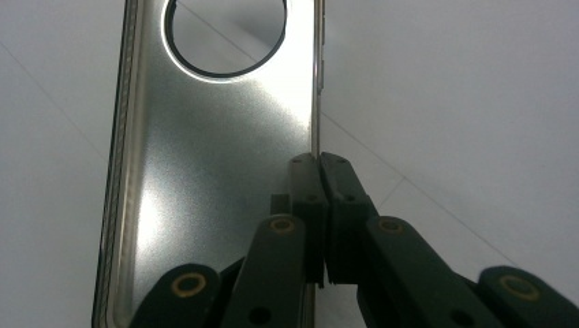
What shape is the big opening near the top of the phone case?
Round
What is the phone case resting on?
The phone case is resting on a pale, flat surface with thin lines on it.
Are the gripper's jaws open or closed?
The gripper's jaws are closed or very nearly closed.
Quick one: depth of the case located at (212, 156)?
3.9 inches.
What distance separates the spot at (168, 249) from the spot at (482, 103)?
5.8 inches.
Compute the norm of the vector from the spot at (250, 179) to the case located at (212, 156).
0.6 inches.
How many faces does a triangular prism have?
Five faces
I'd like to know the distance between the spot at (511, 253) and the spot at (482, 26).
4.3 inches.
